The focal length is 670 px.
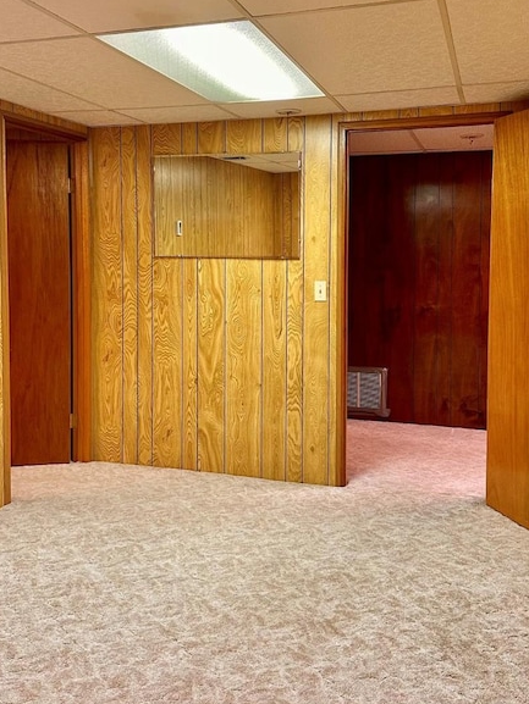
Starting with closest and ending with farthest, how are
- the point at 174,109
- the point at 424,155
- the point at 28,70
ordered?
1. the point at 28,70
2. the point at 174,109
3. the point at 424,155

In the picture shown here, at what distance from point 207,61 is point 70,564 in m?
2.17

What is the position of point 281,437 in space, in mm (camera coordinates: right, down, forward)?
(100, 498, 4058)

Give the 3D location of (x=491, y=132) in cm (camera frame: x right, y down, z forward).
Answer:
(151, -146, 438)

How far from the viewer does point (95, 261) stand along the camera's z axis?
4268mm

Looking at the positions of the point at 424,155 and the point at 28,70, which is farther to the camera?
the point at 424,155

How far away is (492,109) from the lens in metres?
3.42

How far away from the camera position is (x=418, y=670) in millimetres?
2234

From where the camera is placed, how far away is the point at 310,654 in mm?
2317

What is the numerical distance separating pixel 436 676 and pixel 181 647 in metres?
0.83

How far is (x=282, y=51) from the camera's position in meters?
2.44

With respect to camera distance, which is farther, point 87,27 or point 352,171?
point 352,171

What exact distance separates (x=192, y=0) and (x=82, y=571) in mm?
2242

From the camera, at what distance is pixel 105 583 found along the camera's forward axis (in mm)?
2780

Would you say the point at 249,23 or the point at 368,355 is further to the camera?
the point at 368,355

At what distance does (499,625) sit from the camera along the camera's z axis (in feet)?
8.19

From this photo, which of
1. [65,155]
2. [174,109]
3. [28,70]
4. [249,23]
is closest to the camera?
[249,23]

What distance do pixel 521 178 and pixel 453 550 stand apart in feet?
5.79

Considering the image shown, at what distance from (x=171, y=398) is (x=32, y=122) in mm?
1808

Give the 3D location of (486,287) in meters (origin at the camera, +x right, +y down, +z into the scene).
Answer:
(1.75, -0.52, 5.30)

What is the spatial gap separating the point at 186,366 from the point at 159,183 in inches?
45.0

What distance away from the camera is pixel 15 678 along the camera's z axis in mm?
2170

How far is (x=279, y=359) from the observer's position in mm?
3997
